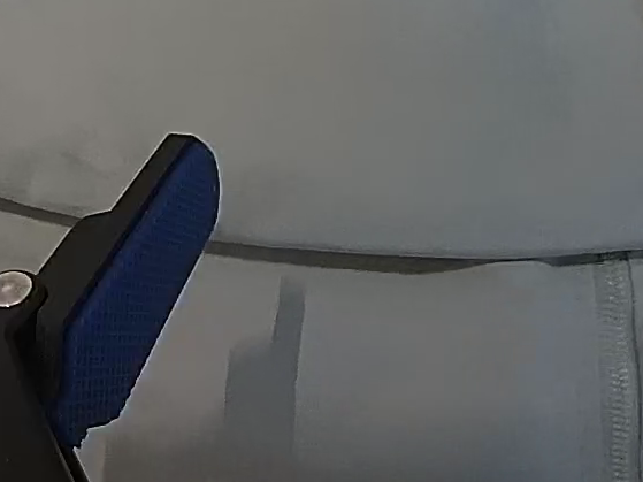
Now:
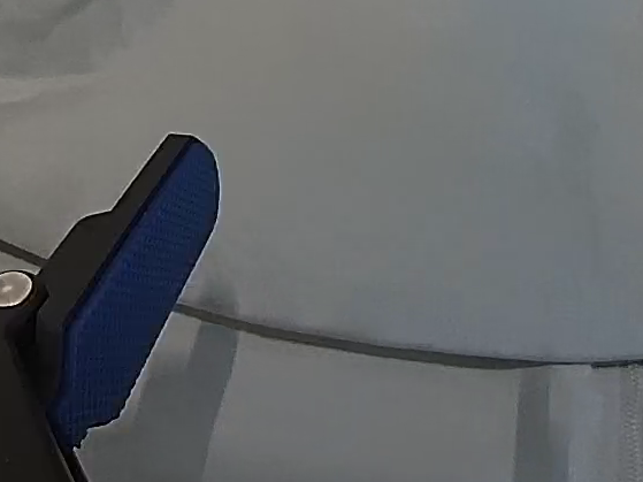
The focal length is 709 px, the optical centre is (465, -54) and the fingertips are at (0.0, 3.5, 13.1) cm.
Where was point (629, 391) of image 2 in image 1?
[608, 292]
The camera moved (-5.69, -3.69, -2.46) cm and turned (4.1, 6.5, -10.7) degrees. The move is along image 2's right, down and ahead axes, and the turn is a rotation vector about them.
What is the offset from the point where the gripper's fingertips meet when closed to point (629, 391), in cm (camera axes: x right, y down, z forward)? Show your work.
Match in image 1: (608, 292)
Lens distortion: too large to triangulate
Estimated depth ≈ 20.9 cm
Right of the camera ≈ 5.8 cm
Down from the camera ≈ 15.6 cm
From the fingertips = (right, down, depth) − fingertips = (5.8, 15.6, 20.9) − (0.0, 3.5, 13.1) = (5.8, 12.1, 7.8) cm
Between the fingers? no
